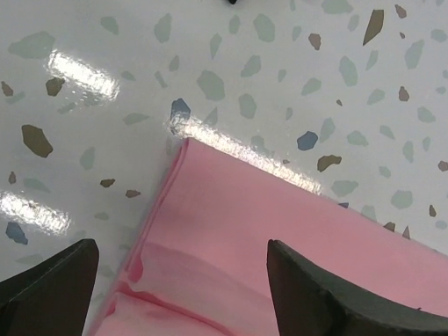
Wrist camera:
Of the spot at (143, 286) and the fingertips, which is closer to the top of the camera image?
The fingertips.
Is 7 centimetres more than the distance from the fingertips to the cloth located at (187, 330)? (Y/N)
N.
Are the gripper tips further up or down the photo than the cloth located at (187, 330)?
Up.
